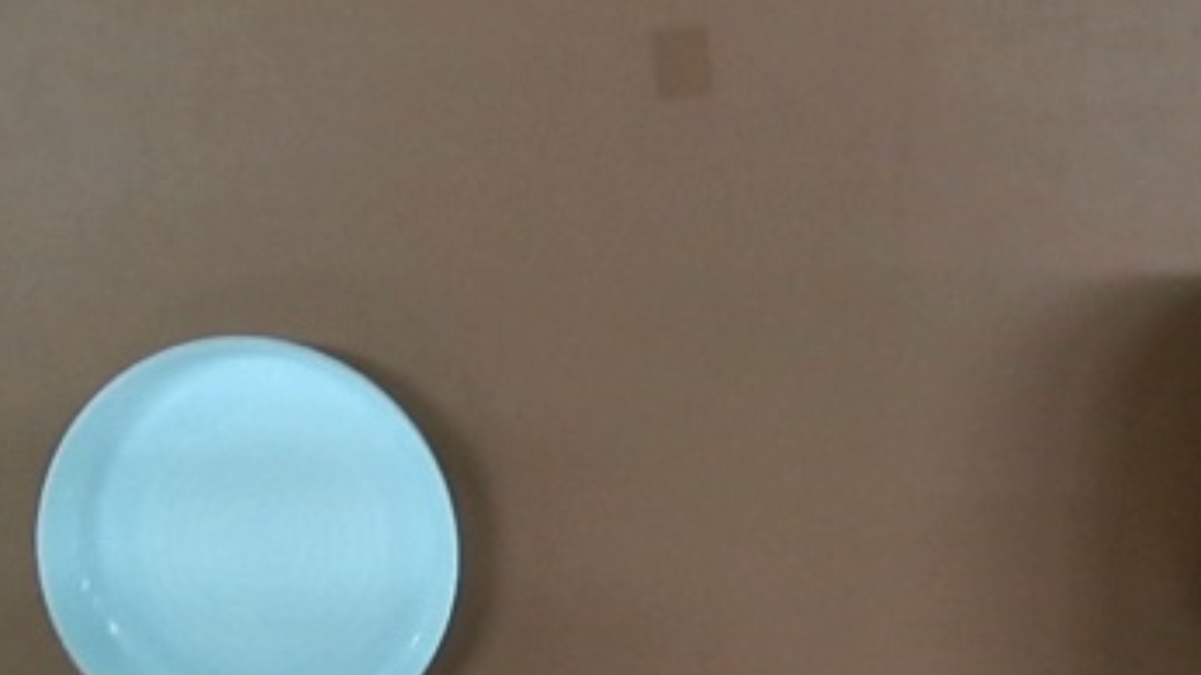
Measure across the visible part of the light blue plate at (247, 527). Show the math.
Real size ≈ 18.5 cm
Edge pixels: (39, 546), (458, 546)
Size in pixels = 458 − 39 = 419 px
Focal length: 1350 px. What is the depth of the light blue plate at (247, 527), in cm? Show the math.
Distance = focal length × real size ÷ size in pixels = 1350 × 18.5 ÷ 419 = 59.6 cm
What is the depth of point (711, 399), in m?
0.582
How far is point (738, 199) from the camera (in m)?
0.573
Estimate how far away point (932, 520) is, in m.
0.583
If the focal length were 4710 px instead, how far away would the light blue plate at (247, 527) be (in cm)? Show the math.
Distance = focal length × real size ÷ size in pixels = 4710 × 18.5 ÷ 419 = 208.0 cm
